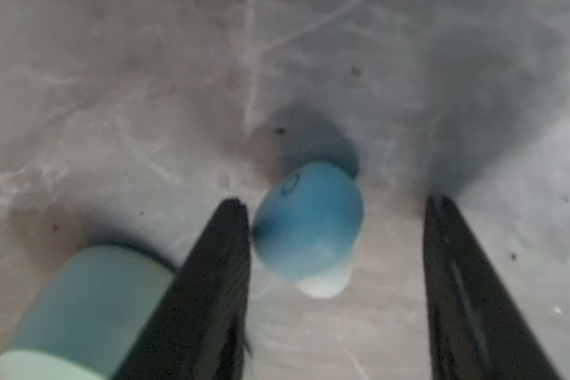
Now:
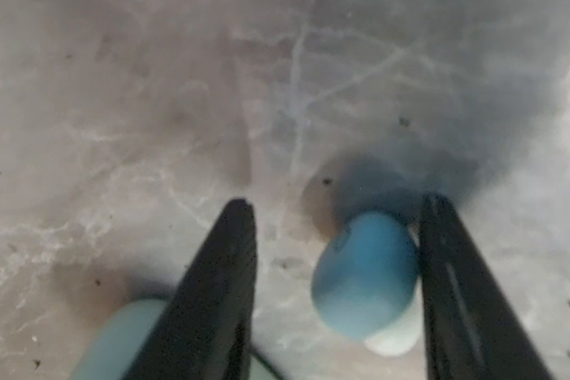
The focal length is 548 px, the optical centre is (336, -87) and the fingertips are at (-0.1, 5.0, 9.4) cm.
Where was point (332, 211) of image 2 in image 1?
[282, 160]
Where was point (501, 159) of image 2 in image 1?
[449, 112]
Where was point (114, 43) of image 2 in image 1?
out of view
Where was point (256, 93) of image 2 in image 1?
[211, 40]
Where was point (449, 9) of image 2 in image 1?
out of view
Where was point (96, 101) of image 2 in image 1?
[52, 43]
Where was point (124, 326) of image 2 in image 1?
[81, 273]
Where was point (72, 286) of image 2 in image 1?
[29, 231]
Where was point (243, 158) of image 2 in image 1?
[198, 105]
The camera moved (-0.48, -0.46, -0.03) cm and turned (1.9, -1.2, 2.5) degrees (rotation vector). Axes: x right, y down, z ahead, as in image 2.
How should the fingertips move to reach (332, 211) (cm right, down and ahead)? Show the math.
Same point in image 1: (282, 160)
Lens distortion: small
With the camera's turn undone = (282, 160) rotated by (-1.9, 1.2, -2.5) degrees = (304, 184)
Disparity in x = 304 - 332 = -28 px
Pixels from centre = 304 - 336 = -32 px
Depth = (focal length * move right - pixels from centre * move ahead) / disparity = (548 * (-0.48) - (-32) * (-0.03)) / (-28) = (-263.04 - 0.96) / (-28) = -264 / (-28) = 9.4 cm
Right of the camera ~ -0.1 cm
Down from the camera ~ 4.8 cm
Offset = (right, down, depth) - fingertips = (-0.1, 4.8, 9.4) - (-0.1, 5.0, 9.4) = (0.0, -0.2, 0.0) cm
Between the fingers? yes
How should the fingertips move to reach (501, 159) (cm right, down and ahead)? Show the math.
Same point in image 1: (449, 112)
Lens distortion: small, but non-square pixels can throw off triangulation
Estimated depth ~ 8.6 cm
Right of the camera ~ 2.6 cm
Down from the camera ~ 3.6 cm
Offset = (right, down, depth) - fingertips = (2.6, 3.6, 8.6) - (-0.1, 5.0, 9.4) = (2.7, -1.4, -0.8) cm
Between the fingers? maybe
